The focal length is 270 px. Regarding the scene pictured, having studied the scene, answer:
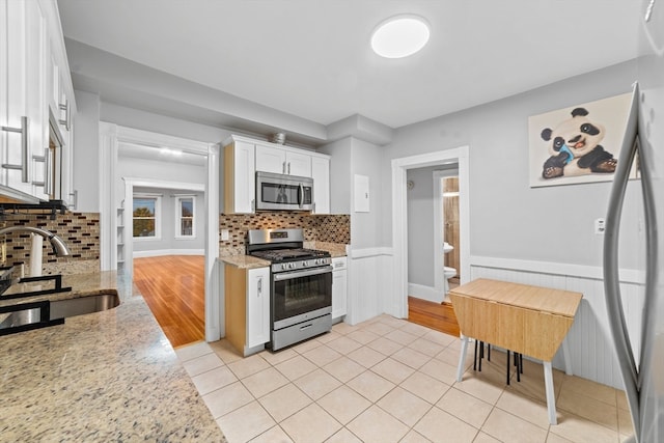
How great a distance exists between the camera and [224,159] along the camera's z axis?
10.1ft

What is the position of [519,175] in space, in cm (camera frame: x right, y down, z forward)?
(180, -44, 263)

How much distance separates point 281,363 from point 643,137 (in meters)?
2.71

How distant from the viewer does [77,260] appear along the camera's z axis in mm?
2184

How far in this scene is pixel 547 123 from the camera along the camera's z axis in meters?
2.46

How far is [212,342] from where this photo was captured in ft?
9.57

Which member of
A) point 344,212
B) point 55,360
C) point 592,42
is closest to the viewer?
point 55,360

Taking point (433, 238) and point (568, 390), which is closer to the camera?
point (568, 390)

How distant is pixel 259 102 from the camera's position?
9.36ft

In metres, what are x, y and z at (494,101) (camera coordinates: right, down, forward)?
(1.65, -1.23, 2.78)

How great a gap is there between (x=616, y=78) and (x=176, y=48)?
3.36 m

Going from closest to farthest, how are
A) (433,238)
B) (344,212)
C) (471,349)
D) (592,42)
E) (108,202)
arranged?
(592,42)
(108,202)
(471,349)
(344,212)
(433,238)

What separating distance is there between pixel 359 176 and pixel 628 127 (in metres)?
3.04

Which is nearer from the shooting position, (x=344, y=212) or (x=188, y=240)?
(x=344, y=212)

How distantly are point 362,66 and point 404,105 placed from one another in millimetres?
889

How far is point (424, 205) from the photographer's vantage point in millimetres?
4469

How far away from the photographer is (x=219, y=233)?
3061mm

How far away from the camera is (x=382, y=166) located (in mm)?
3830

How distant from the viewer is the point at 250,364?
2502mm

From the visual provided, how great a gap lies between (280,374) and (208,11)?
2.69m

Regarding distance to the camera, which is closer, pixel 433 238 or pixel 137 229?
pixel 433 238

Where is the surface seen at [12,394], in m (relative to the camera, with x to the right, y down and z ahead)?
(-0.80, 0.44, 0.69)

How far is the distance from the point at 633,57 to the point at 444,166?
2325 millimetres
